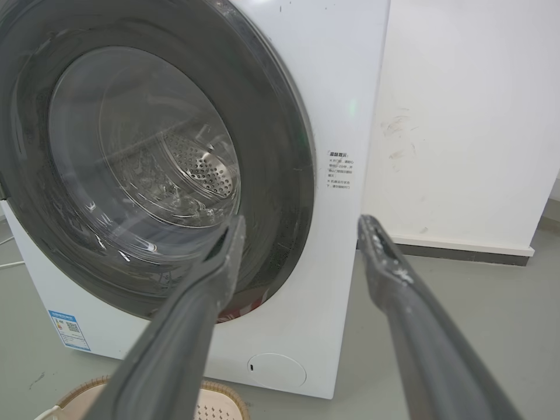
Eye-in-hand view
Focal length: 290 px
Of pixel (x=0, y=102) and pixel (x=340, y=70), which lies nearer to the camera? Pixel (x=340, y=70)
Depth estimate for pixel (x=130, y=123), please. Around 45.0 cm
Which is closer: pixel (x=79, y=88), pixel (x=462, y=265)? Pixel (x=79, y=88)
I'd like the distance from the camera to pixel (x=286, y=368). Around 57.2 cm
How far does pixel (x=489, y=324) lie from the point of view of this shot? Around 76.7 cm
